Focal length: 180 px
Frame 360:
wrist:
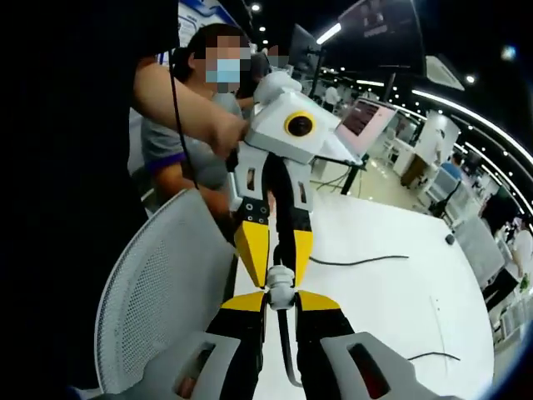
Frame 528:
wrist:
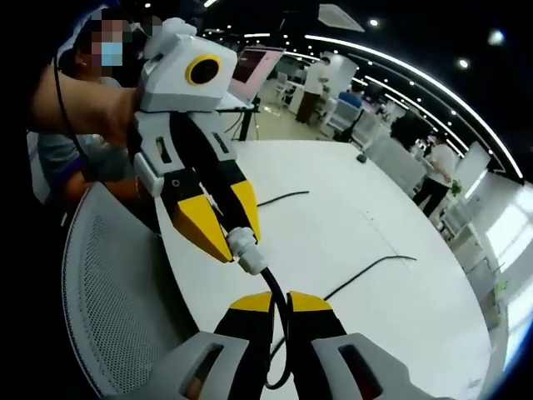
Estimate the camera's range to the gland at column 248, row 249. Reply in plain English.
The image puts the gland at column 248, row 249 at a depth of 11.0 cm.
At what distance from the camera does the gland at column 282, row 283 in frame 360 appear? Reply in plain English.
The distance from the camera to the gland at column 282, row 283 in frame 360 comes out to 11.3 cm.
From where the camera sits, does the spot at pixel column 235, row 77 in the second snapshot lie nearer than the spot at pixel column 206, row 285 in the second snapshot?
no
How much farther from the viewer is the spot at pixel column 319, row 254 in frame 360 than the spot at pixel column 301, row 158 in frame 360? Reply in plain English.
With the spot at pixel column 301, row 158 in frame 360 set to zero depth, the spot at pixel column 319, row 254 in frame 360 sits at 23.8 cm.
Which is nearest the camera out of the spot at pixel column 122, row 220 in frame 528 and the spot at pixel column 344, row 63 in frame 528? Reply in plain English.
Between the spot at pixel column 122, row 220 in frame 528 and the spot at pixel column 344, row 63 in frame 528, the one closer to the camera is the spot at pixel column 122, row 220 in frame 528.
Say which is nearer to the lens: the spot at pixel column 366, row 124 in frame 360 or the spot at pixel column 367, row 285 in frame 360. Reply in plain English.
Between the spot at pixel column 367, row 285 in frame 360 and the spot at pixel column 366, row 124 in frame 360, the nearer to the camera turns out to be the spot at pixel column 367, row 285 in frame 360.
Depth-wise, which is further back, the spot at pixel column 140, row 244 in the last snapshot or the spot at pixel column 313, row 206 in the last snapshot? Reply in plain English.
Of the pair the spot at pixel column 140, row 244 in the last snapshot and the spot at pixel column 313, row 206 in the last snapshot, the one farther out is the spot at pixel column 313, row 206 in the last snapshot.
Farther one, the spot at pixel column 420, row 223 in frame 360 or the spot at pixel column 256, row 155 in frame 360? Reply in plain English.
Measured from the camera, the farther of the spot at pixel column 420, row 223 in frame 360 and the spot at pixel column 256, row 155 in frame 360 is the spot at pixel column 420, row 223 in frame 360.
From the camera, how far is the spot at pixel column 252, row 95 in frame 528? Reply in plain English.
Seen from the camera, the spot at pixel column 252, row 95 in frame 528 lies at a depth of 50.2 cm.
